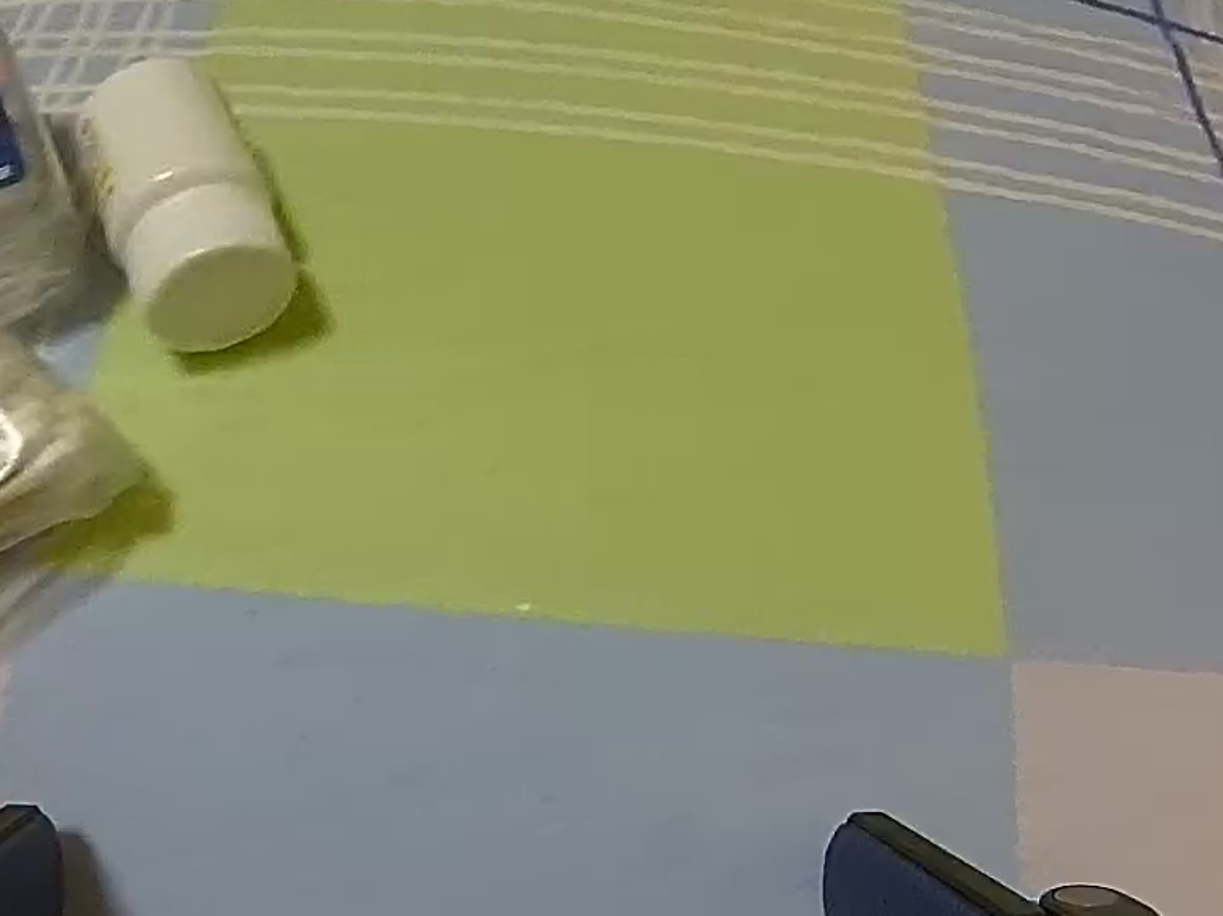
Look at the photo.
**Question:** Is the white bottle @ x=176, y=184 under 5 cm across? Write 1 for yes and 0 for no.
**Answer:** 1

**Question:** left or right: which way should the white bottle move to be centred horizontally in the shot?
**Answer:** right

